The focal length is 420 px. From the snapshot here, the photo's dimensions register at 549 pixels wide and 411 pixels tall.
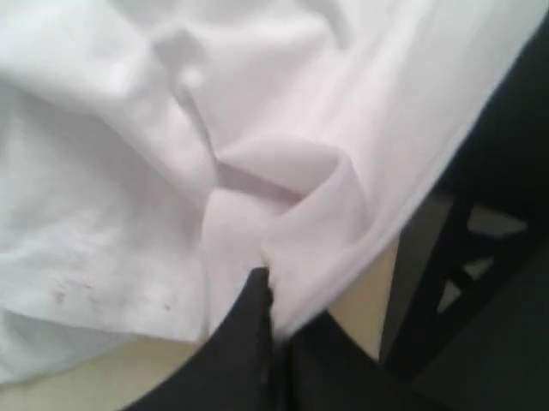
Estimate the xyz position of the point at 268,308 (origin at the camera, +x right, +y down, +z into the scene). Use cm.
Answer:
(-0.1, 2.7, 9.2)

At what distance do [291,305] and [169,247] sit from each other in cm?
13.3

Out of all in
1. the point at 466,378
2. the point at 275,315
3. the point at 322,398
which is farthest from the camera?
the point at 466,378

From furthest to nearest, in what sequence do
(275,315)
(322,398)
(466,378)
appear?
(466,378) → (275,315) → (322,398)

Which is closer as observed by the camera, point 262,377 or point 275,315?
point 262,377

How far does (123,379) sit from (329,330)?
0.20m

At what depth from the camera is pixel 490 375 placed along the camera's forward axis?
0.25m

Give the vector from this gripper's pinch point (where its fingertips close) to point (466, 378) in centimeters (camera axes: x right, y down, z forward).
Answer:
(11.1, 8.1, 13.0)

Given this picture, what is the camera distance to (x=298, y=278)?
0.11 m

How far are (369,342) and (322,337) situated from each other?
18.0cm

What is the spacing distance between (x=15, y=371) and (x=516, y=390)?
281 mm

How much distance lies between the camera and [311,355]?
0.242 ft

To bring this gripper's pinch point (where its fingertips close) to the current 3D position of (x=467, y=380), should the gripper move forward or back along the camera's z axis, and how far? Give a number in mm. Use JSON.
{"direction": "forward", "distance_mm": 130}

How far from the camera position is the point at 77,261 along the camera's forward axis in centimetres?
19.7

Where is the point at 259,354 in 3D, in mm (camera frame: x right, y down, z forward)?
(-2, 30, 75)

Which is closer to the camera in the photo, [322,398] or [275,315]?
[322,398]

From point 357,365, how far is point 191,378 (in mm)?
27

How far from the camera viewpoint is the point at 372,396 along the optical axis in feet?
0.20

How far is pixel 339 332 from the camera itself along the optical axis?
0.272 feet

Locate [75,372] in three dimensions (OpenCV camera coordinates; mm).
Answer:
(-109, 102, 235)

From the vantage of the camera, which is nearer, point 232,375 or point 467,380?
point 232,375

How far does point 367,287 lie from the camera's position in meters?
0.24

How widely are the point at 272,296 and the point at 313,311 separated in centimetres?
1.2

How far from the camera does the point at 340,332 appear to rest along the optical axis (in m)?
0.08

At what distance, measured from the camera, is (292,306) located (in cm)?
9.3

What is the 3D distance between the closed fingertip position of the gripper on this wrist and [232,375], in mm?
53
